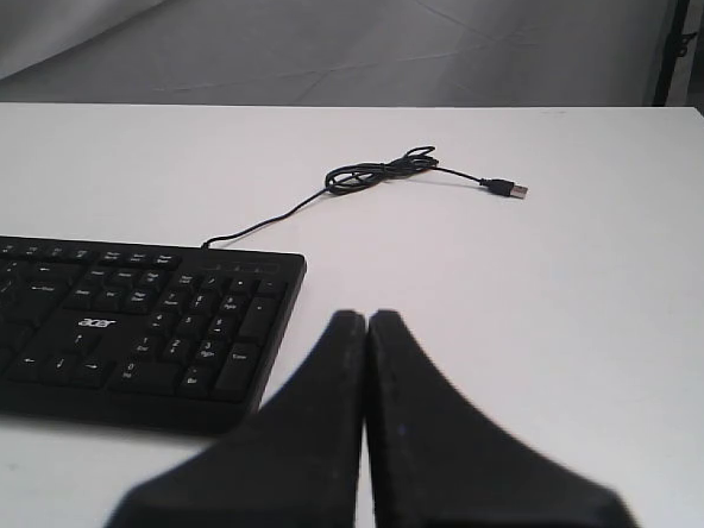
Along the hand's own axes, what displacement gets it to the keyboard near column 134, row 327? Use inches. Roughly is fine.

left by 5 in / down by 4 in / forward by 8 in

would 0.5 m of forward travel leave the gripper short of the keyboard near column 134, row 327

no

